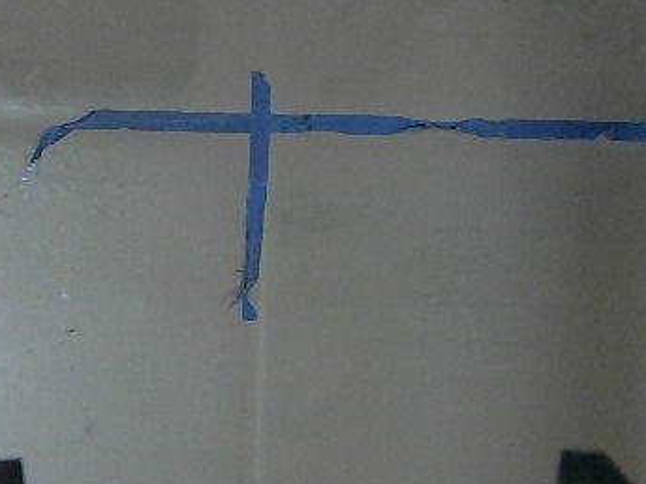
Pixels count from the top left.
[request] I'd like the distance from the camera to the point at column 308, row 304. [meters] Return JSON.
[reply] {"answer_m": 0.459}
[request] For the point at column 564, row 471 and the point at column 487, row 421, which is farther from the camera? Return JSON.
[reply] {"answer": "point at column 487, row 421"}
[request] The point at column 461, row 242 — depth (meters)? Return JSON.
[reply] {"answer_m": 0.464}
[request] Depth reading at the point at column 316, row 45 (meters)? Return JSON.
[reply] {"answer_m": 0.444}
